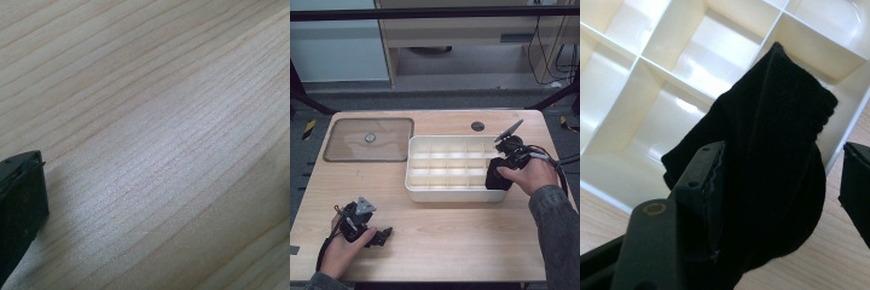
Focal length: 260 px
Which is nearer to us in this shot, the spot at (660, 35) or the spot at (685, 198)?
A. the spot at (660, 35)
B. the spot at (685, 198)

B

what is distance of the spot at (733, 22) to the camera
A. 20 centimeters
B. 32 centimeters

A

What's the spatial distance between the spot at (842, 33) and the spot at (685, 198)?
A. 10 centimeters
B. 18 centimeters

B

Work out how far the spot at (793, 39) is from the spot at (863, 119).
A. 8 centimeters
B. 15 centimeters
C. 58 centimeters
D. 30 centimeters

A

How far is the spot at (611, 108) from me, looking through this camera?
A. 24 centimeters
B. 11 centimeters
C. 36 centimeters
D. 16 centimeters

D

Checking: how far is the spot at (793, 39) from my camera right now?
A. 27 centimeters
B. 11 centimeters
C. 17 centimeters

C

Give the depth of the spot at (842, 33) relative to the camera.
A. 7 centimeters
B. 12 centimeters
C. 19 centimeters

C

